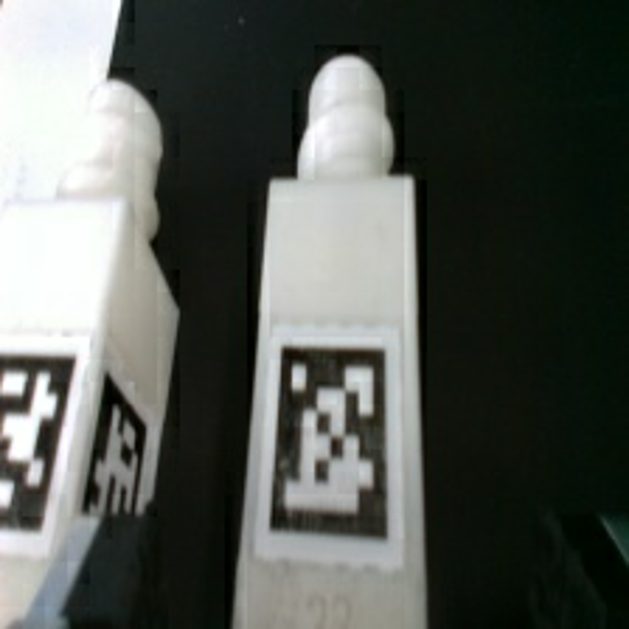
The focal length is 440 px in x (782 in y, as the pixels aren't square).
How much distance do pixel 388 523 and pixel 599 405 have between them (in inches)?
2.57

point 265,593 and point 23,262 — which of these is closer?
point 265,593

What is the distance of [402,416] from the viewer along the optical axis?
7.4 cm

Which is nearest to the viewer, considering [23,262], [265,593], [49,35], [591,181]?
[265,593]

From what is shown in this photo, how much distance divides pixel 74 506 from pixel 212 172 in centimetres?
7.2

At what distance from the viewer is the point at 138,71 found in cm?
14.7

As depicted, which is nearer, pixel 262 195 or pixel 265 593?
pixel 265 593

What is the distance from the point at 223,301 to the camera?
0.394 ft

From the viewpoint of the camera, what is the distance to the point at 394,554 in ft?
0.22

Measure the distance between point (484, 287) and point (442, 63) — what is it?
0.05 meters

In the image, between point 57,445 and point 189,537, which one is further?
point 189,537

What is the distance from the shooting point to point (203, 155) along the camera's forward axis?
0.14m

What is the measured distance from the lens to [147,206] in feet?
0.37

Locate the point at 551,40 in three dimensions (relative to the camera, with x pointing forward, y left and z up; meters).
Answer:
(0.136, -0.071, 0.046)

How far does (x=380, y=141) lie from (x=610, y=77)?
8.0 centimetres

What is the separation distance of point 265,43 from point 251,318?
58 millimetres

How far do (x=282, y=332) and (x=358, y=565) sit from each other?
0.03m

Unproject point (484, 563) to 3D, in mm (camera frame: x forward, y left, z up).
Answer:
(97, -36, -31)

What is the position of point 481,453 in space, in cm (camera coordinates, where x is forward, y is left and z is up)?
(10.3, -3.8, -1.9)

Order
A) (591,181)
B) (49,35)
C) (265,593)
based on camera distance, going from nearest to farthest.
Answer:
1. (265,593)
2. (591,181)
3. (49,35)

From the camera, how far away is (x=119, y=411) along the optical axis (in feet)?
0.29

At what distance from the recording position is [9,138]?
14.5 centimetres

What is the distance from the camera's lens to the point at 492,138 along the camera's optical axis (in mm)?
128
